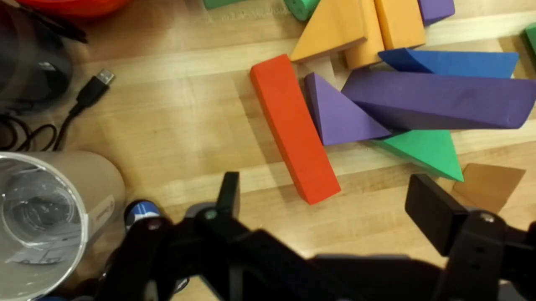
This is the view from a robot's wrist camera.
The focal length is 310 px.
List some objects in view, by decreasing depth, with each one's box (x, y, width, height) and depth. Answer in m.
1. orange triangular block: [453, 163, 73, 51]; 0.323 m
2. green triangular block: [373, 130, 91, 51]; 0.323 m
3. blue block: [379, 48, 140, 30]; 0.316 m
4. orange rectangular block: [375, 0, 50, 50]; 0.309 m
5. orange rectangular block: [345, 0, 40, 69]; 0.306 m
6. purple triangular block: [305, 73, 86, 72]; 0.305 m
7. black USB cable: [0, 69, 115, 82]; 0.302 m
8. orange rectangular block: [250, 55, 91, 149]; 0.295 m
9. orange triangular block: [291, 0, 75, 62]; 0.277 m
10. long purple block: [342, 70, 194, 60]; 0.276 m
11. clear plastic cup: [0, 152, 124, 149]; 0.250 m
12. black container: [0, 1, 72, 114]; 0.245 m

